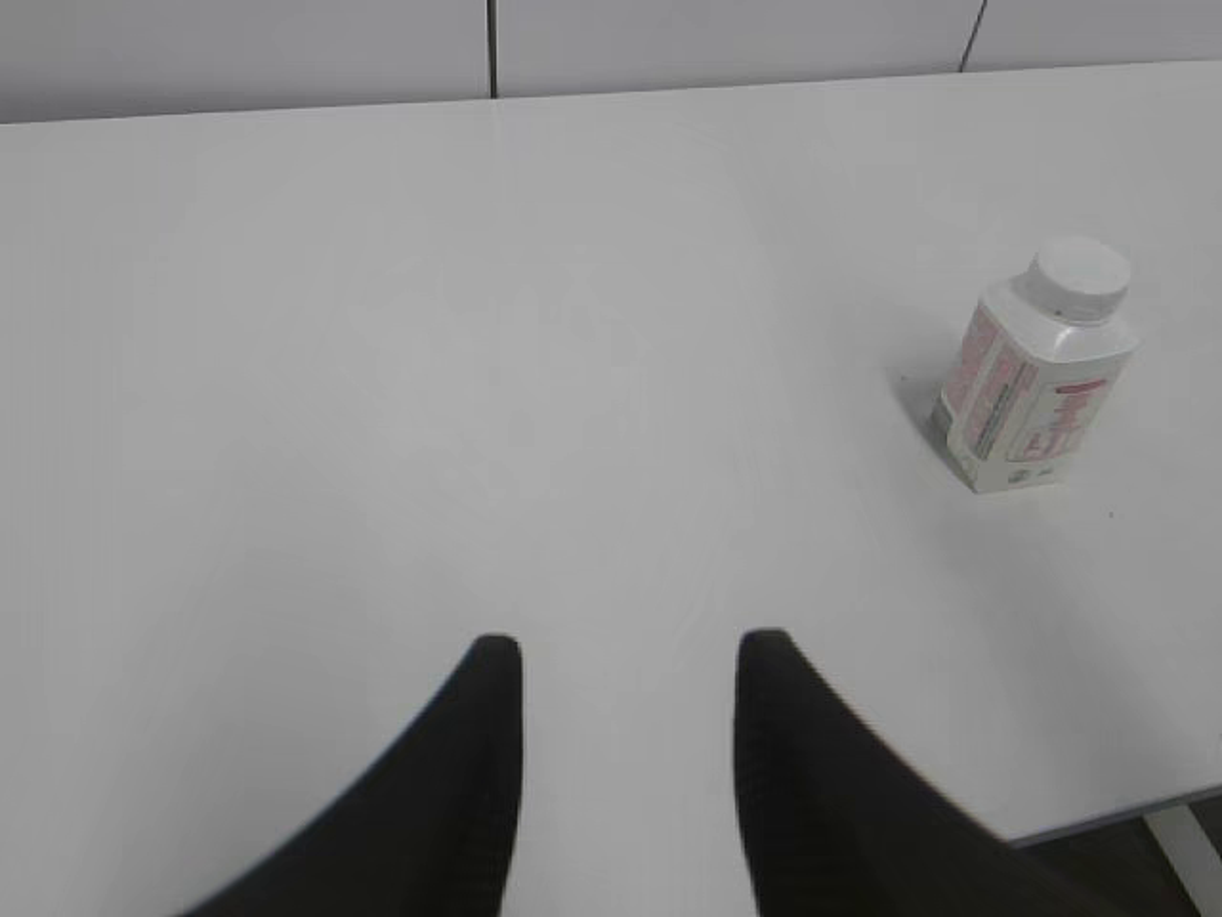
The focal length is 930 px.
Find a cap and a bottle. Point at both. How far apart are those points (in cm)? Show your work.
Cap: pixel (1079, 277), depth ≈ 34.4 cm
Bottle: pixel (1032, 392), depth ≈ 35.4 cm
Difference in the image plane ≈ 4.3 cm
Depth difference = 35.4 - 34.4 = 1.0 cm
Straight-line distance = sqrt(difference in the image plane^2 + depth difference^2) = sqrt(4.3^2 + 1.0^2) = 4.4 cm
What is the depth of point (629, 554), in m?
0.362
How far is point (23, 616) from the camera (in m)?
0.335
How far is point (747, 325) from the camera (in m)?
0.460
